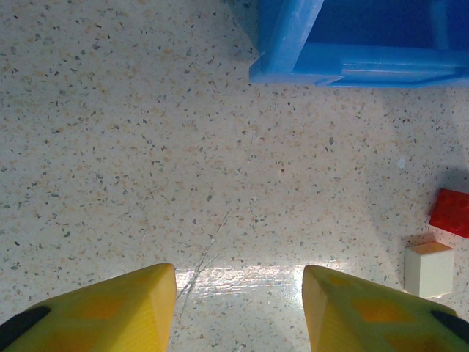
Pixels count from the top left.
To extend this photo's scene beyond the gripper, continuing away from the white lego located at <429, 268>, should I add canvas on the right or left edge?
A: left
B: right
A: left
If this photo were rotated 180 degrees, would the red lego located at <450, 216> end up left of centre?
A: yes
B: no
A: yes
